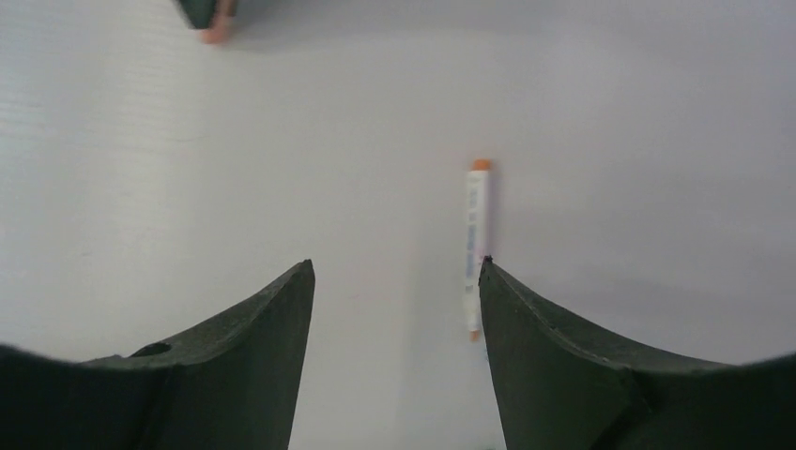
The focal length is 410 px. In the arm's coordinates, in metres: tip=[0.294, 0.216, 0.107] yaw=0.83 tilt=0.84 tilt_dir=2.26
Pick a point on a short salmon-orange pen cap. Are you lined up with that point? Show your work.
Short salmon-orange pen cap: pixel (482, 164)
Spot straight below the gripper: (372, 243)
Error right in the image ≈ 0.067 m
Error up in the image ≈ 0.049 m
Image right, in the arm's axes = (cos(yaw), sin(yaw)) = (cos(0.83), sin(0.83)) = (0.675, 0.738)
Image up, in the arm's axes = (-sin(yaw), cos(yaw)) = (-0.738, 0.675)
Move = error right · image right + error up · image up = 0.067 · (0.675, 0.738) + 0.049 · (-0.738, 0.675) = (0.009, 0.083) m
Goal = tip + move = (0.294, 0.216) + (0.009, 0.083) = (0.303, 0.299) m
Distance to move = √(0.009² + 0.083²) = 0.083 m
Lined up (within 0.02 m)? 0.083 ≥ 0.02, so no
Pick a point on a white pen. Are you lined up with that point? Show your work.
White pen: pixel (476, 217)
Spot straight below the gripper: (372, 243)
Error right in the image ≈ 0.064 m
Error up in the image ≈ 0.016 m
Image right, in the arm's axes = (cos(yaw), sin(yaw)) = (cos(0.83), sin(0.83)) = (0.675, 0.738)
Image up, in the arm's axes = (-sin(yaw), cos(yaw)) = (-0.738, 0.675)
Move = error right · image right + error up · image up = 0.064 · (0.675, 0.738) + 0.016 · (-0.738, 0.675) = (0.031, 0.058) m
Goal = tip + move = (0.294, 0.216) + (0.031, 0.058) = (0.325, 0.274) m
Distance to move = √(0.031² + 0.058²) = 0.066 m
Lined up (within 0.02 m)? 0.066 ≥ 0.02, so no
